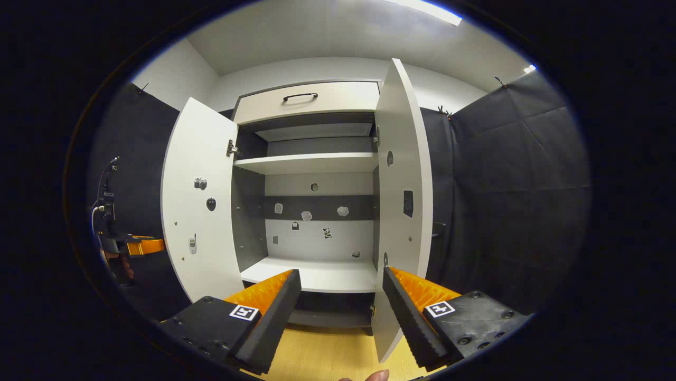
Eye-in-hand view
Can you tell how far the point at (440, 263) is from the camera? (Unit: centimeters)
92.2 centimeters
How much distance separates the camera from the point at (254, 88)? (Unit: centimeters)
99.2 centimeters
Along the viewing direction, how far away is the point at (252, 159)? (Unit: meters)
0.484 meters
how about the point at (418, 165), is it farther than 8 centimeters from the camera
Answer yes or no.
yes
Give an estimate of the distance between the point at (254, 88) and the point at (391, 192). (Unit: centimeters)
143.4 centimeters
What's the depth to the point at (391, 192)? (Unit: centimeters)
33.1 centimeters
